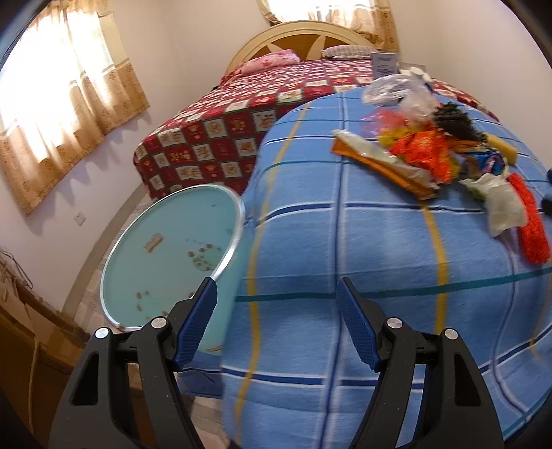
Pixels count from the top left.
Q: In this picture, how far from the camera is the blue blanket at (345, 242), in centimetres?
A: 15.6 cm
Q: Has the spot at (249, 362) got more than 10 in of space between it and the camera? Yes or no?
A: No
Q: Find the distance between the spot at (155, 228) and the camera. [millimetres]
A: 313 mm
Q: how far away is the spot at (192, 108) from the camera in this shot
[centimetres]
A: 96.7 cm
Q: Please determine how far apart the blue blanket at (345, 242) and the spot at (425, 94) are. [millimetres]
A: 198 mm
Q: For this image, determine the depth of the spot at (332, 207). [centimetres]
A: 17.9 cm
